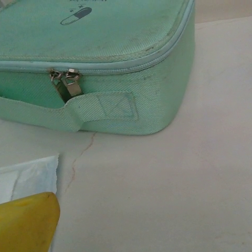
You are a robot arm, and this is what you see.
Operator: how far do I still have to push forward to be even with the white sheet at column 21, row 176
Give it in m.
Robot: Around 0.084 meters
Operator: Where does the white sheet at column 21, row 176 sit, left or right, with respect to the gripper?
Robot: Left
